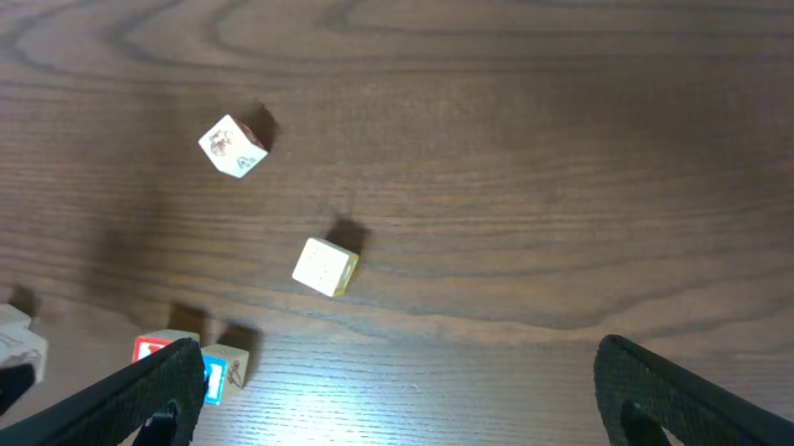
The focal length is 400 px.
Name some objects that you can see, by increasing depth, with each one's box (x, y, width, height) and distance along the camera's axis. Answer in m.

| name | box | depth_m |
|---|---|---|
| white cube | [293, 238, 66, 59] | 0.263 |
| white cube | [198, 115, 70, 63] | 0.284 |

